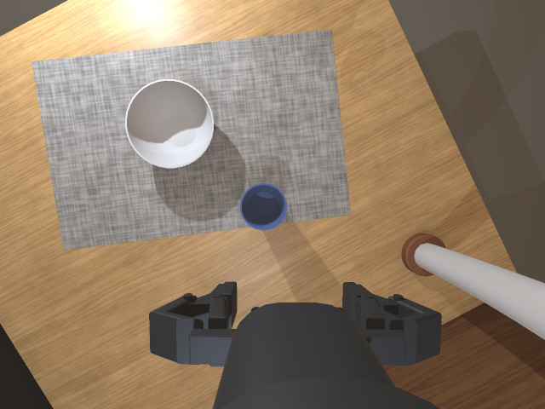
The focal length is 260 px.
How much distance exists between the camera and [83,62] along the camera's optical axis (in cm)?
52.4

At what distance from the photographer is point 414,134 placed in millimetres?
551

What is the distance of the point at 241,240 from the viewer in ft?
1.816

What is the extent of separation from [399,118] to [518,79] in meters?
1.169

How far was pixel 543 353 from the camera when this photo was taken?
1.390ft

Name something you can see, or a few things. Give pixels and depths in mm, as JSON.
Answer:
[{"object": "cup", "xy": [263, 206], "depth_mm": 546}, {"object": "bowl", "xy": [169, 123], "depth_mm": 532}]

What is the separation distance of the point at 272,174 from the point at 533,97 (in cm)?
146.5

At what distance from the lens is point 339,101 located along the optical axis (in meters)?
0.543

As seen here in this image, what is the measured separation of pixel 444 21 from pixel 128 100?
1.414 meters

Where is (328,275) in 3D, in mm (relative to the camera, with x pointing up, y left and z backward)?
(-155, -122, -563)

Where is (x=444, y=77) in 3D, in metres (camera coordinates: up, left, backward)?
(0.591, -0.796, -1.197)

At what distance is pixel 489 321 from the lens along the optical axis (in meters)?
0.526

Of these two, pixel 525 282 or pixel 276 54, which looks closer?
pixel 525 282

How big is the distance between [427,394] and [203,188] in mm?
563

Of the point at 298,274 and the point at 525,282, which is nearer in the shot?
the point at 525,282

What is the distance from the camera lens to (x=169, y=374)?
0.566m

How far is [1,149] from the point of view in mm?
530

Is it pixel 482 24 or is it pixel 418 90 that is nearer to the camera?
pixel 418 90
